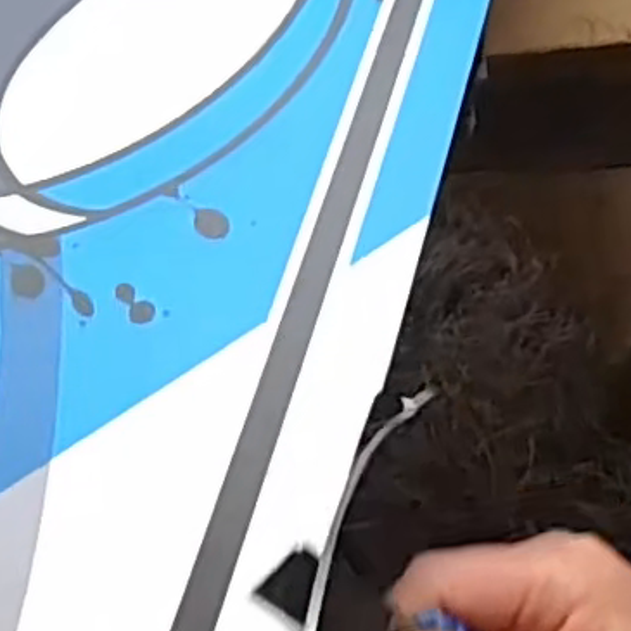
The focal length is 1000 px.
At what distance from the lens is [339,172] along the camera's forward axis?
30.5 cm

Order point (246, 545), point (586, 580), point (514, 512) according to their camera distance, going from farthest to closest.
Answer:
point (514, 512) → point (586, 580) → point (246, 545)

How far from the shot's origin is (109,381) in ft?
0.923

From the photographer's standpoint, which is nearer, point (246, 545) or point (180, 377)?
point (246, 545)

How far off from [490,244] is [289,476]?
1075 mm

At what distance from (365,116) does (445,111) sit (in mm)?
26

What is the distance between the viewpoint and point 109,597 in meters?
0.249

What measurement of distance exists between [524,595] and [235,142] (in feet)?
0.525

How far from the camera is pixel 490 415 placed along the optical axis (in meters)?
1.059

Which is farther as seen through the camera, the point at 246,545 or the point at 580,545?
the point at 580,545

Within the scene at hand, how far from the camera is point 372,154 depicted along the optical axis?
30.8cm

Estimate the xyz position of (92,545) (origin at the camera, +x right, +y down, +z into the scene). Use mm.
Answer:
(-54, 56, 256)

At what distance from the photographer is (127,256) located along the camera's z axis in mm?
302

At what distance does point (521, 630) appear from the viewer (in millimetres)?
274

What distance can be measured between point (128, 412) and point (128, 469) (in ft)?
0.054

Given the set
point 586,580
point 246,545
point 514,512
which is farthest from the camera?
point 514,512

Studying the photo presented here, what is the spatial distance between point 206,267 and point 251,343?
0.030 m

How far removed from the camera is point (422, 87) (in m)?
0.320

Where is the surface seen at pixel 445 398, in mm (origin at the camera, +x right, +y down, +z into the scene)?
(141, 87, 1094)

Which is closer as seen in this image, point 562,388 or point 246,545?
point 246,545

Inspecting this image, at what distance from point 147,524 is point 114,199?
0.107 meters

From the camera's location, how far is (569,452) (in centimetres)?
109.0

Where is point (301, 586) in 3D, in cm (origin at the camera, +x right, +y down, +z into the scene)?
(-0.3, 6.1, 23.6)
